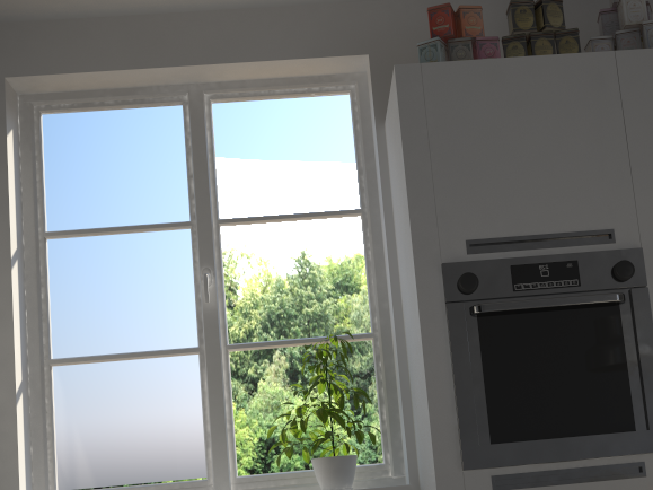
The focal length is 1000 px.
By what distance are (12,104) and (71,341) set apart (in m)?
0.88

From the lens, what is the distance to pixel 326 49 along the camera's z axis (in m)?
3.68

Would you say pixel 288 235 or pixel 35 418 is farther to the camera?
pixel 288 235

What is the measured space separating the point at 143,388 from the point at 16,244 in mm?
667

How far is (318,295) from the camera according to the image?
40.9 ft

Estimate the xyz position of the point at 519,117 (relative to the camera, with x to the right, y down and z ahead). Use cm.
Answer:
(59, -39, 307)

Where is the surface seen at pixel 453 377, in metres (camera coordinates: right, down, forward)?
(0.37, 0.38, 2.86)

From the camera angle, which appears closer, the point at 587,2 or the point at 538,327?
the point at 538,327

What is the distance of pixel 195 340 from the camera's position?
361 cm

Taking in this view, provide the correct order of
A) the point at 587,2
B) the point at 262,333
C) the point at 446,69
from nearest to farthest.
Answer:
the point at 446,69 < the point at 587,2 < the point at 262,333

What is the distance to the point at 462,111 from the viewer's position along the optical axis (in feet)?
10.1

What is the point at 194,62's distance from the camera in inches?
144

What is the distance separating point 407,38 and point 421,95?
67 centimetres

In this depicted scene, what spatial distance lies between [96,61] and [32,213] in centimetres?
59

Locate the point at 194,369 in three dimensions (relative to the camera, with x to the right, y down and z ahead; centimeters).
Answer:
(-47, 45, 358)

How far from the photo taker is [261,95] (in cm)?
382

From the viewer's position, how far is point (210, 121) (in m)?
3.79

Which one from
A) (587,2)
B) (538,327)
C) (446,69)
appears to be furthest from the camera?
(587,2)

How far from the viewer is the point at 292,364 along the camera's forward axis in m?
12.1

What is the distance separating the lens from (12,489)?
3.29 meters

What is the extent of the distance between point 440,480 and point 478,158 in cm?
97

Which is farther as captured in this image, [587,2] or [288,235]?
[288,235]

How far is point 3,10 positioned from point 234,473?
1.79 meters
